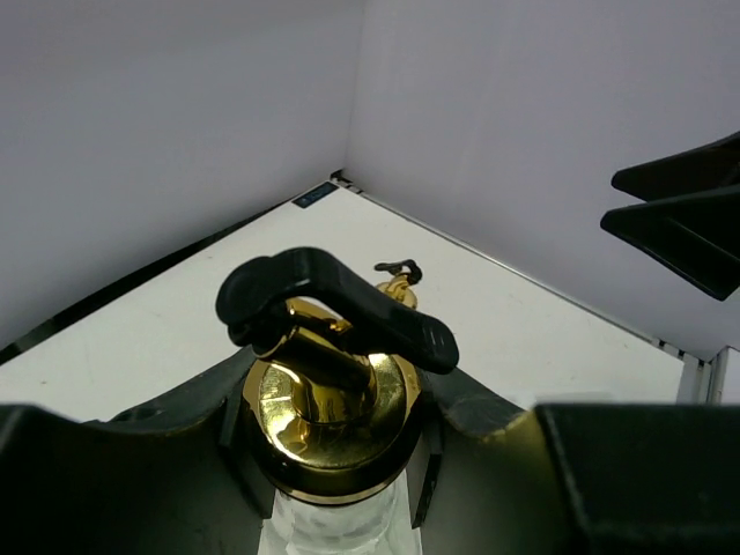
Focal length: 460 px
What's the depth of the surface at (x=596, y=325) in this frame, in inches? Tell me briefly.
Measured from the camera, the surface at (x=596, y=325) is 28.0 in away.
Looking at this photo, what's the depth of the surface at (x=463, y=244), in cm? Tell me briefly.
The camera is separated from the surface at (x=463, y=244) by 85.9 cm.
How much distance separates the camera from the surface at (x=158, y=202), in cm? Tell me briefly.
The camera sees the surface at (x=158, y=202) at a depth of 65.4 cm.
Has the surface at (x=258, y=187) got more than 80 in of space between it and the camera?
No.
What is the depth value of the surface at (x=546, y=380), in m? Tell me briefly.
From the viewpoint of this photo, the surface at (x=546, y=380) is 0.622 m away.
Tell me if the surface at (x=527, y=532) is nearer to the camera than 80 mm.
Yes.
